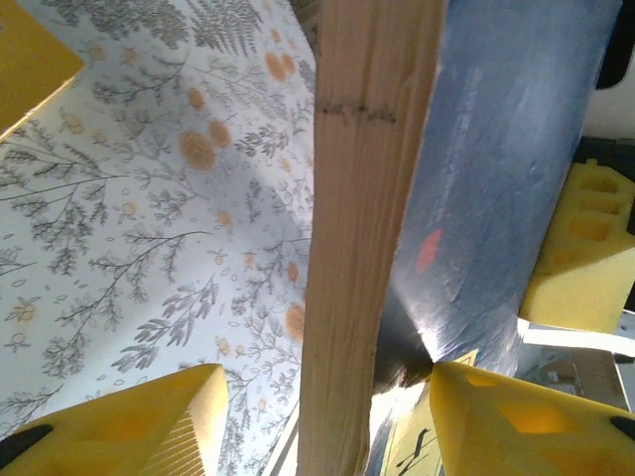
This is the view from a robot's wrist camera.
[INFO] pixel (168,435) depth estimate: 6.2 cm.
[INFO] range to pixel (298,200): 47.5 cm.
[INFO] straight-line distance pixel (84,452) to pixel (298,200): 42.4 cm.
[INFO] measured depth of pixel (558,415): 6.7 cm.
